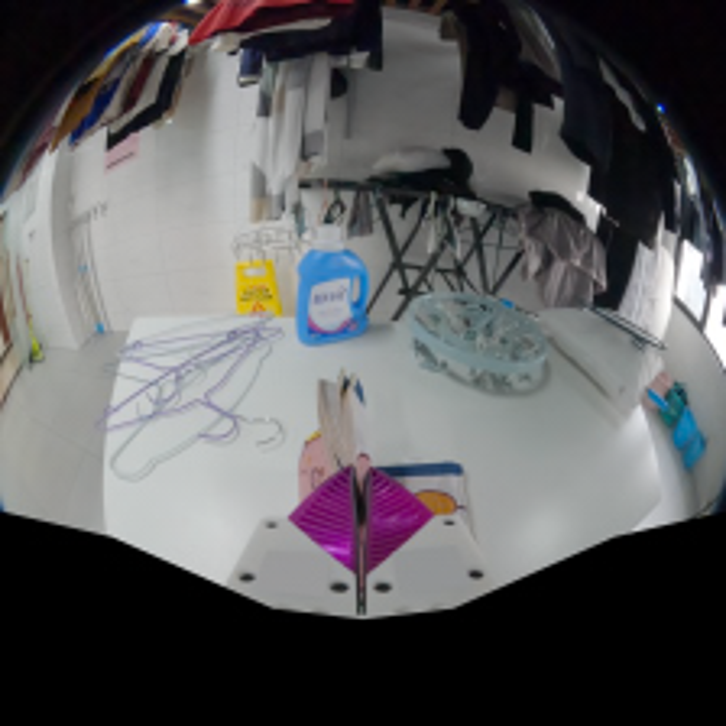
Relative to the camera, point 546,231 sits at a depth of 35.8 inches.
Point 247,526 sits 10.0 inches from the camera.
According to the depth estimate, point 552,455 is 14.1 inches from the camera.
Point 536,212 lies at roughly 36.9 inches from the camera.
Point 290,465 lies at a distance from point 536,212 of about 51.4 inches.
